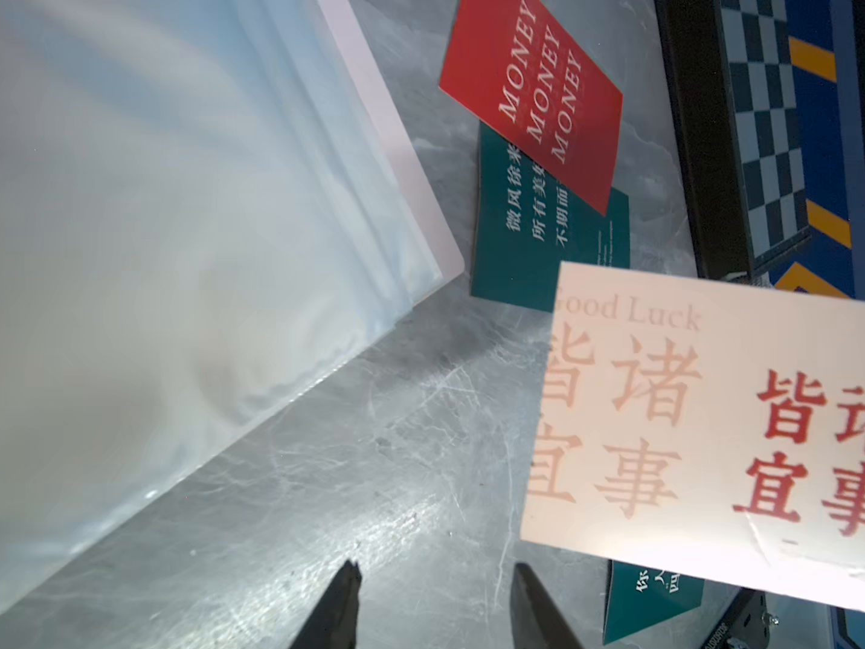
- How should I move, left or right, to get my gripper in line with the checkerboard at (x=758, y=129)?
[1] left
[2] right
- [2]
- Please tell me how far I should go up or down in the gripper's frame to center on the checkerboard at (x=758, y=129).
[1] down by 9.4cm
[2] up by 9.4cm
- [2]
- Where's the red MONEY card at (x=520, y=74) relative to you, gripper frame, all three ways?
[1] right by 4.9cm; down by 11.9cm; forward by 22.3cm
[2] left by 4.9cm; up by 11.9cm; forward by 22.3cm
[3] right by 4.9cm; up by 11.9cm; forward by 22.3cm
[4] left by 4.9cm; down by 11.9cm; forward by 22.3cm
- [3]
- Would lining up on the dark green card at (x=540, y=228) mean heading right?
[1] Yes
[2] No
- [1]
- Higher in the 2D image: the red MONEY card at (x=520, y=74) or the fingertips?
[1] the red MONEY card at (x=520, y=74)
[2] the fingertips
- [1]
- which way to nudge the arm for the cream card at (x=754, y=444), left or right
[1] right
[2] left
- [1]
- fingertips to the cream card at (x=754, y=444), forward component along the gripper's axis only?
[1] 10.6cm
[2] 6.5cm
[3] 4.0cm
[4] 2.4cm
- [3]
